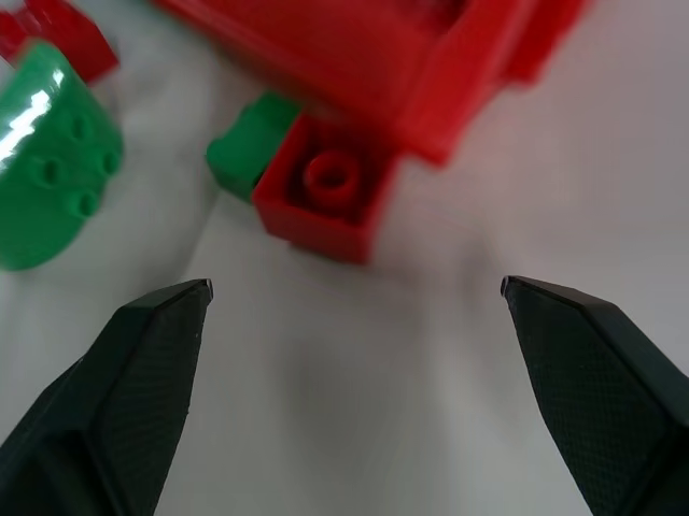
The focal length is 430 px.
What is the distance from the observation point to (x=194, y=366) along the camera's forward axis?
9.1 centimetres

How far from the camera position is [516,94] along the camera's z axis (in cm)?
14.4

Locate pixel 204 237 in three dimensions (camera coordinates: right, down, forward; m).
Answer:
(-0.043, -0.006, 0.136)

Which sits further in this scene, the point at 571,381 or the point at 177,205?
the point at 177,205

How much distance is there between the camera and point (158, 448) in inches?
2.76

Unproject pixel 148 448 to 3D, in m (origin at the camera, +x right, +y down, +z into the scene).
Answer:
(-0.030, 0.030, 0.066)

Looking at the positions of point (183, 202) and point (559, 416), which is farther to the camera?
point (183, 202)

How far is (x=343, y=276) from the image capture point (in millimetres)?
128

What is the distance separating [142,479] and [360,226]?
7.1 centimetres

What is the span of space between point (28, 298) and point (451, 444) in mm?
135

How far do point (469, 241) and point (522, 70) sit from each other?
0.180 ft

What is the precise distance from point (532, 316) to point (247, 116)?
95 mm

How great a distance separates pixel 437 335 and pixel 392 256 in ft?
0.089

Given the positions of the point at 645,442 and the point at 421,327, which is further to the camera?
the point at 421,327

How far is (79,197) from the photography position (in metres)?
0.129

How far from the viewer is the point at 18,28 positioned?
14.5cm

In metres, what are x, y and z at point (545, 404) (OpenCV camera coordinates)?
(0.040, 0.029, 0.082)

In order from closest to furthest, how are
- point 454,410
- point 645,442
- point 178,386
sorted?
point 645,442 < point 178,386 < point 454,410

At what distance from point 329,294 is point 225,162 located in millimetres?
48

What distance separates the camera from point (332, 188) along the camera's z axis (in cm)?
11.1

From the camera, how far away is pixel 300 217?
0.357 ft

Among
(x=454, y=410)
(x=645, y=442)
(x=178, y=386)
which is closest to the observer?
(x=645, y=442)

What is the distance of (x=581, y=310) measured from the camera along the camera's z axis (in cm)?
7.3
